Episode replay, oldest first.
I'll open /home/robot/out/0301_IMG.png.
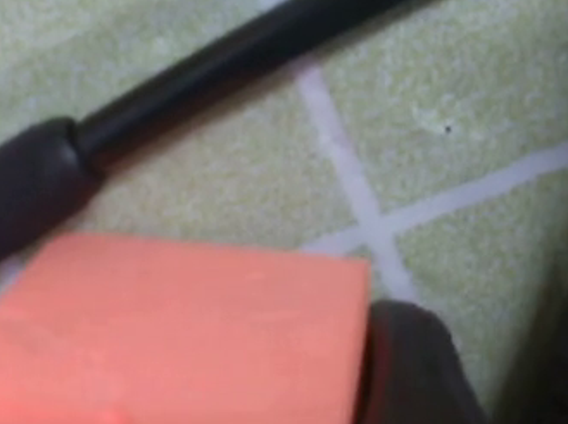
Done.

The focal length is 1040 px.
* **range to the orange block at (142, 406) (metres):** 0.084
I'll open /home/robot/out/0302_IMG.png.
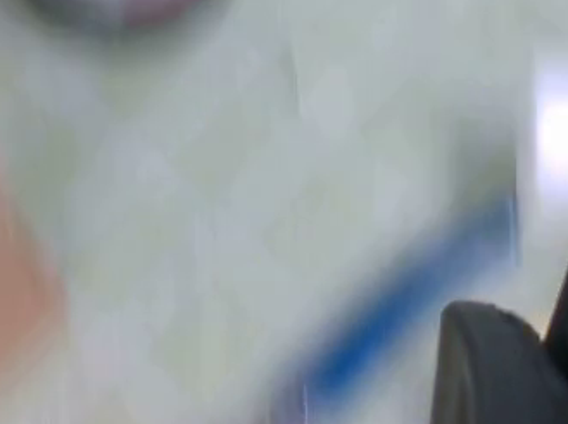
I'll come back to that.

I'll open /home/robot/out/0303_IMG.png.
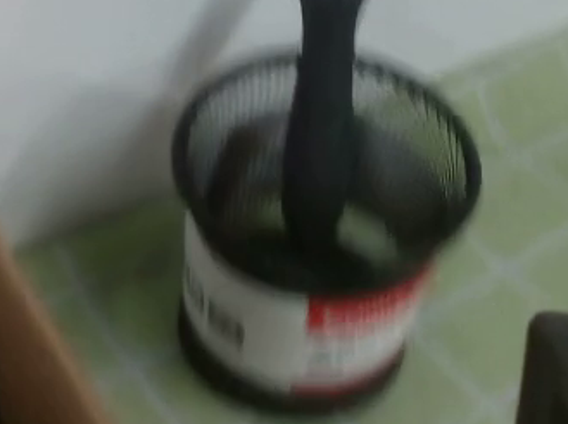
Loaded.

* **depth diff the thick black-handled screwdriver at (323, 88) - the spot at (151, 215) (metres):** -0.090
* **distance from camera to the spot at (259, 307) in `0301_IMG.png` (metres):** 0.099
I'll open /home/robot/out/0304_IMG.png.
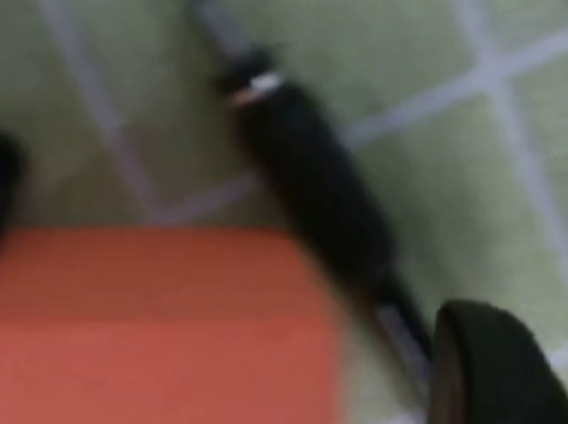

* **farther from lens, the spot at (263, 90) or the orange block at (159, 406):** spot at (263, 90)
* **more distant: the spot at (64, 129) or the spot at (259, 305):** spot at (64, 129)
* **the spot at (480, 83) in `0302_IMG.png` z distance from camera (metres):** 0.364
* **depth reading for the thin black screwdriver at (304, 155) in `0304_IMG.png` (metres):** 0.123
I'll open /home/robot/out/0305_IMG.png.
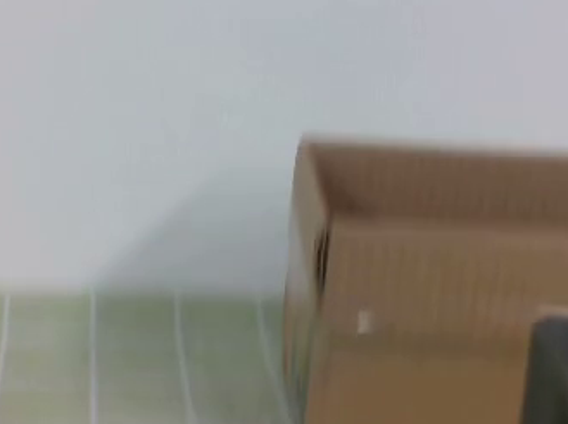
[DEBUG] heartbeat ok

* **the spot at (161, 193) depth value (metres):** 0.601
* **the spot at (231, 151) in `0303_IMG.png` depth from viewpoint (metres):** 0.335
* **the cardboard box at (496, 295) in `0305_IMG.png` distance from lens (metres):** 0.442
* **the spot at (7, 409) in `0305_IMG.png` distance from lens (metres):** 0.507
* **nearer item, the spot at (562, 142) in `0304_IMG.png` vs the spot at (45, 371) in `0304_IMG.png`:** spot at (45, 371) in `0304_IMG.png`
